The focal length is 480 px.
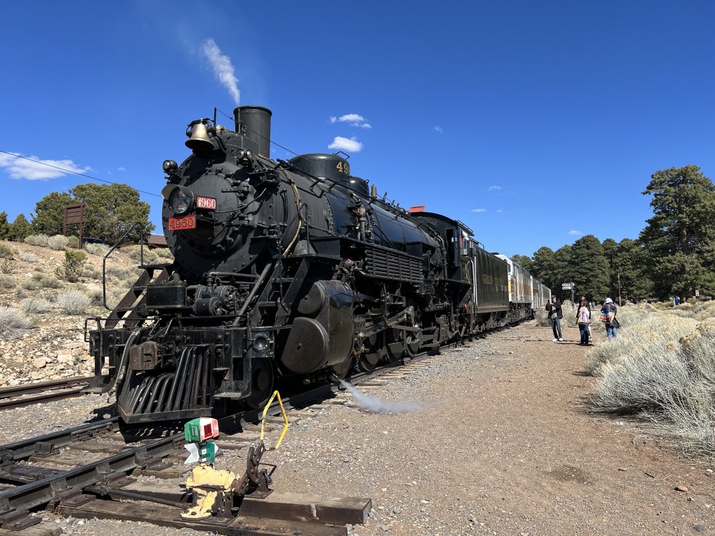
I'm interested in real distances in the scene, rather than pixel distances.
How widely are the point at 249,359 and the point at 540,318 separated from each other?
2568cm

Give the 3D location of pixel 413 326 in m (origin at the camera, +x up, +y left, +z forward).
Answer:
(-1.30, -1.24, 10.80)

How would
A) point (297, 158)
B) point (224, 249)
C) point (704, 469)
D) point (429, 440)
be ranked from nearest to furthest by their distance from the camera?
point (704, 469) → point (429, 440) → point (224, 249) → point (297, 158)

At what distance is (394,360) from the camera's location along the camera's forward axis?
37.4 ft

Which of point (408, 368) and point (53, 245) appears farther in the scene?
point (53, 245)

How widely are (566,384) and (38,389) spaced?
388 inches

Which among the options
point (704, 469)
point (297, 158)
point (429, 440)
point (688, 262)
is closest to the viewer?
point (704, 469)

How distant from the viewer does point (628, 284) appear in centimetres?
6475

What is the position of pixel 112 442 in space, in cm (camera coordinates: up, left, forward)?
(-201, 282, 557)

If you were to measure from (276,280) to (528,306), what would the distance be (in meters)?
30.3

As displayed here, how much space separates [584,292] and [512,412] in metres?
66.3

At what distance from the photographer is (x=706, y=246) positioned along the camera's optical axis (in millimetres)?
32688

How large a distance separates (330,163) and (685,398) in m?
7.69

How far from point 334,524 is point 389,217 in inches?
335

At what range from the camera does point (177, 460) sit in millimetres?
4812

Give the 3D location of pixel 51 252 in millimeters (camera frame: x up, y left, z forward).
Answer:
(1004, 19562, 30938)

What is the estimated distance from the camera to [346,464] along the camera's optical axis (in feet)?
15.4

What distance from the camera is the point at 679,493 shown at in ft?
12.6

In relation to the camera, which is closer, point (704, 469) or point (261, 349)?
point (704, 469)

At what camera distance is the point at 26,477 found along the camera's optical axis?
14.1 ft

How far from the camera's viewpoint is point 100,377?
20.6ft

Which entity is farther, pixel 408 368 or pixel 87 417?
pixel 408 368

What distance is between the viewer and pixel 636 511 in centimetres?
353
